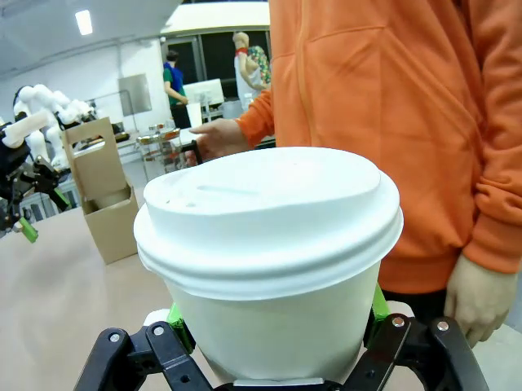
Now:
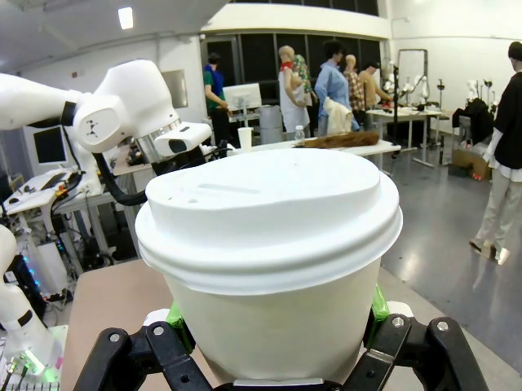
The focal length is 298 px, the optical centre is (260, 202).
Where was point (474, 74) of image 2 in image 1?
hidden
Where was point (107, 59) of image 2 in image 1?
[69, 67]
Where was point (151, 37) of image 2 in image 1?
[112, 43]
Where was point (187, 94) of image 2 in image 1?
[150, 98]
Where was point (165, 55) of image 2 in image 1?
[127, 60]
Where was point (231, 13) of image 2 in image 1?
[189, 13]
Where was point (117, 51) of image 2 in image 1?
[79, 59]
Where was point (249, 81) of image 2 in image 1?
[210, 79]
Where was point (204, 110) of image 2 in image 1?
[168, 112]
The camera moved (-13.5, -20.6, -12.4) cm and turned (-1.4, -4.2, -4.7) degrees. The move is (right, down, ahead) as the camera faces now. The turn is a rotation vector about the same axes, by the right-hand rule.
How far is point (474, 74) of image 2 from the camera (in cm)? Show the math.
In image 1: hidden, so can't triangulate
Estimated depth ≈ 449.8 cm
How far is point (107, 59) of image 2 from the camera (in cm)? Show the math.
In image 1: (69, 67)
Lens distortion: too large to triangulate
Estimated depth ≈ 495.5 cm
